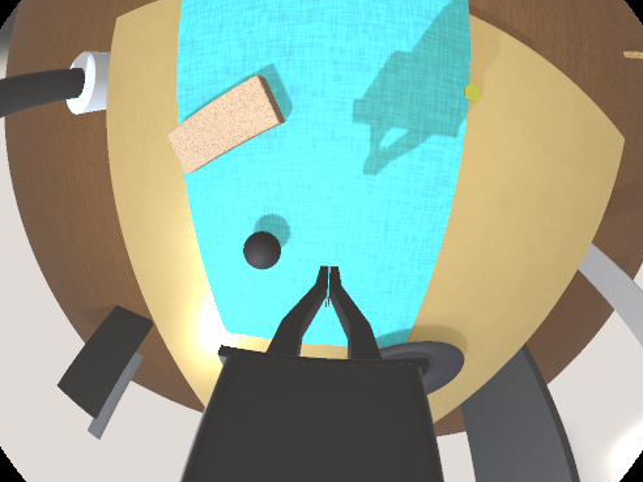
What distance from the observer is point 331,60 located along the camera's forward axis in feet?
0.545

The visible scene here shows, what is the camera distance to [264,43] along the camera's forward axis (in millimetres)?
159

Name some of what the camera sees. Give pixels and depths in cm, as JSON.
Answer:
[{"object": "ball", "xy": [262, 250], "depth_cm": 22.4}, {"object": "box", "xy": [225, 124], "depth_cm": 17.8}, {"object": "coin", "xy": [472, 92], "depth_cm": 16.1}]

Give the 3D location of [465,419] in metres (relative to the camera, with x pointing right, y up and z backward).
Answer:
(0.837, -1.047, -0.936)

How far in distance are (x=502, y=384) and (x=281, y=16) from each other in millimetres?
1453

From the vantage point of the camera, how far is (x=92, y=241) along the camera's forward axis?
1.426 metres

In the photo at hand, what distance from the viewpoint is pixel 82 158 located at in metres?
1.059

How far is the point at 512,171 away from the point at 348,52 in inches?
8.26

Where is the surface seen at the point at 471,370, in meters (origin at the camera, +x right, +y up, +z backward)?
(0.315, -0.274, -0.385)

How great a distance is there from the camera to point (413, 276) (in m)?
0.269

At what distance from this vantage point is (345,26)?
0.148 m

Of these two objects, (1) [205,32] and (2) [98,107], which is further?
(2) [98,107]

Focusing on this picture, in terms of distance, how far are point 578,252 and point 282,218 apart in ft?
1.541

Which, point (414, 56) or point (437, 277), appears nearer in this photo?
point (414, 56)

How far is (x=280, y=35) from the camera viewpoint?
0.155 metres

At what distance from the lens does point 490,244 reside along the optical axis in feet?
0.795

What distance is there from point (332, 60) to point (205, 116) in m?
0.121

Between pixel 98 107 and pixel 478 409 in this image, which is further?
pixel 478 409
